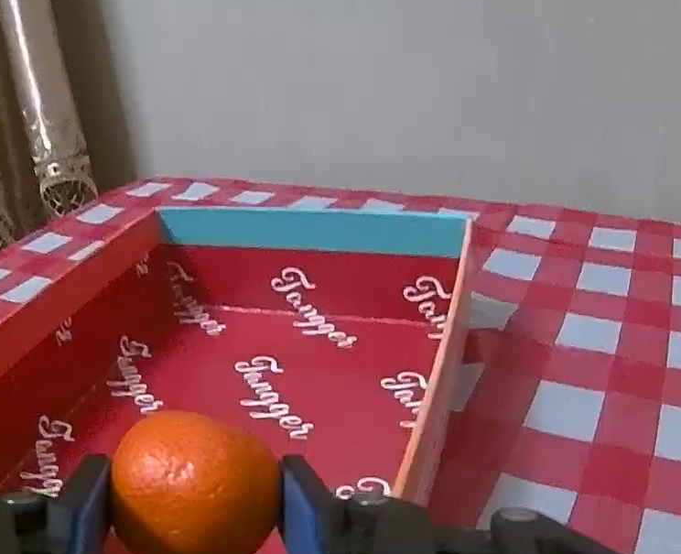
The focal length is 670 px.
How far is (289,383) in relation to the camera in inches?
11.47

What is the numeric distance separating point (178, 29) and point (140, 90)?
3.24 inches

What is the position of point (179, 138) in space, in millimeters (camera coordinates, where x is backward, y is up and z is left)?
(-642, 136, 153)

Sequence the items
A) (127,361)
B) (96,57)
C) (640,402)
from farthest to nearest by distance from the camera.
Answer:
1. (96,57)
2. (127,361)
3. (640,402)

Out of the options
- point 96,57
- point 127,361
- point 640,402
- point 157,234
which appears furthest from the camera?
point 96,57

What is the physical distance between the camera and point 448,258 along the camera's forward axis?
12.28 inches

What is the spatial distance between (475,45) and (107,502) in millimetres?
450

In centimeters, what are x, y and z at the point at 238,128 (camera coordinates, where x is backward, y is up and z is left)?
(-60.8, 13.5, 9.0)

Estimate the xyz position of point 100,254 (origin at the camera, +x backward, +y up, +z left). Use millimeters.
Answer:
(-299, 11, 110)

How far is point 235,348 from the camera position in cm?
32.0

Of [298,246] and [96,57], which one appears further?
[96,57]

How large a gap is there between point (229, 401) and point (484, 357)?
0.115m

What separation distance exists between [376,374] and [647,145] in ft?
0.975

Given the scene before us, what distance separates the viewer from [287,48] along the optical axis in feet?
1.816

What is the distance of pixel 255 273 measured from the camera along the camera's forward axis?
343mm

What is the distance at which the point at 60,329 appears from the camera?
0.893ft

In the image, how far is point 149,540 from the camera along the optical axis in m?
0.112

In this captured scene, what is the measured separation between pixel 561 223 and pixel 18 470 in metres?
0.351

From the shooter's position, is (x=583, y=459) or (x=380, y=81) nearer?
(x=583, y=459)

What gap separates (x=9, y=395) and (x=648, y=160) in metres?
0.436

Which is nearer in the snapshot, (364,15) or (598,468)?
(598,468)

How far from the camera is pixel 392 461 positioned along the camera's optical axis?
243mm

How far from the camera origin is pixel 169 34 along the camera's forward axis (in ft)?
1.964
